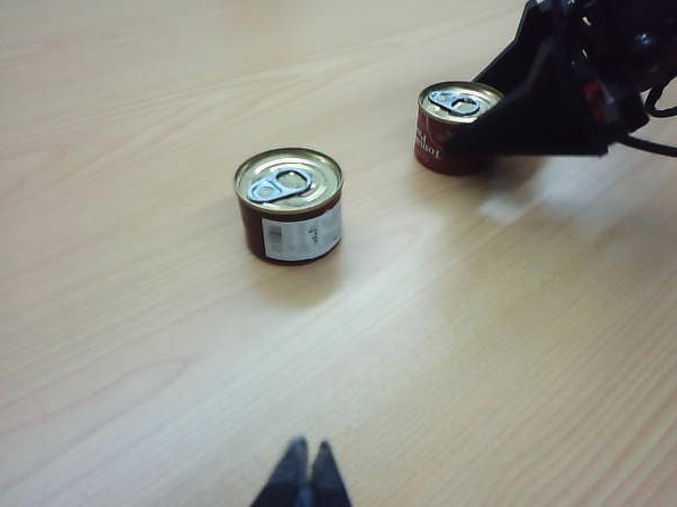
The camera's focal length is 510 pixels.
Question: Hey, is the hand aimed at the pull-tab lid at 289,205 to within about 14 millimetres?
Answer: no

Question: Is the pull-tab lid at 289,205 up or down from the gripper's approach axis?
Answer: down

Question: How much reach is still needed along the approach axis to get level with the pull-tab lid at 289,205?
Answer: 16 centimetres

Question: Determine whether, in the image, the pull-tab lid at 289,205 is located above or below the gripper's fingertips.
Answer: above

